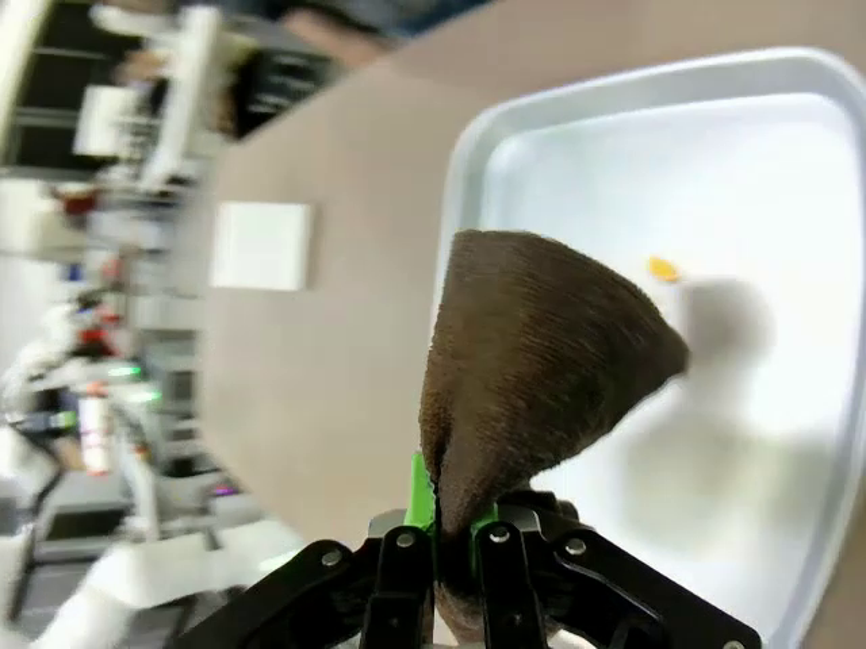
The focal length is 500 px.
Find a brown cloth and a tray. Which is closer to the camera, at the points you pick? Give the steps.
Brown cloth: at (551, 345), depth ≈ 11.0 cm
Tray: at (717, 165), depth ≈ 23.9 cm
Compare the depths: 11.0 < 23.9
Closer to the camera: brown cloth
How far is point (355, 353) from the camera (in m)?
0.509
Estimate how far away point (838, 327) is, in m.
0.189
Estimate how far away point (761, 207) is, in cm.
22.0
